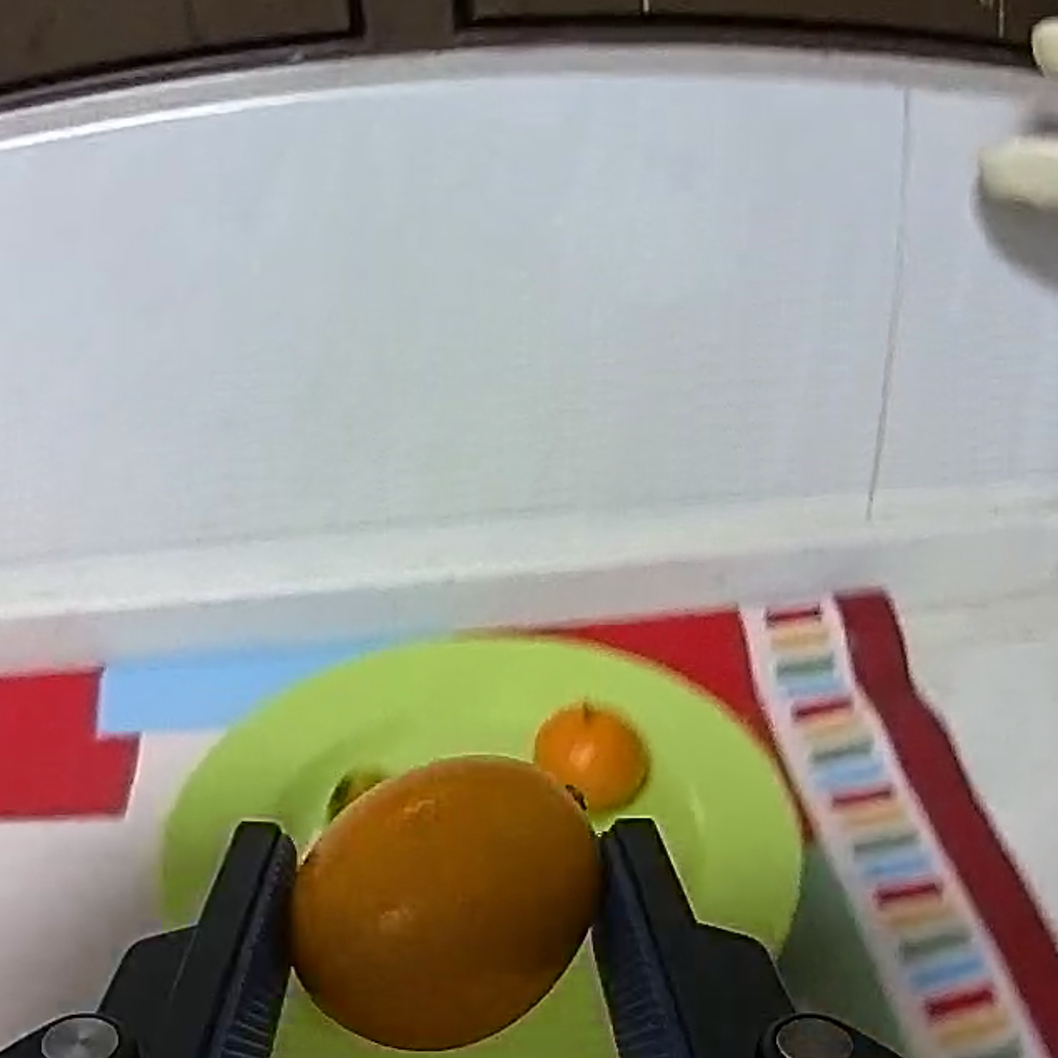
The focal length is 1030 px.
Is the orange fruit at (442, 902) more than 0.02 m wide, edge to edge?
Yep
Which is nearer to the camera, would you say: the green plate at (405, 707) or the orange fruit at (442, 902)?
orange fruit
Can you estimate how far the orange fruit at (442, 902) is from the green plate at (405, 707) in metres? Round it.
0.31
